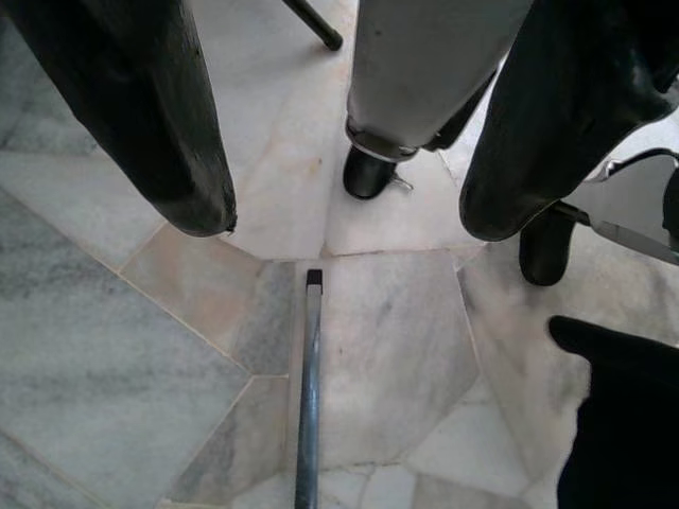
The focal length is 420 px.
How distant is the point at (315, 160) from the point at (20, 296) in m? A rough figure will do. 0.47 m
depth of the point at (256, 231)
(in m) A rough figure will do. 0.61 m
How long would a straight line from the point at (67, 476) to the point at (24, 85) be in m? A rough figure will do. 0.57 m
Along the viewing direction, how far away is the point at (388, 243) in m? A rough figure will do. 0.62 m
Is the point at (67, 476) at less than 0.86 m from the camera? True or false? true
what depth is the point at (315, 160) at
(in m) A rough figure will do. 0.62 m
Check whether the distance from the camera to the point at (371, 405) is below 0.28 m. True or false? false
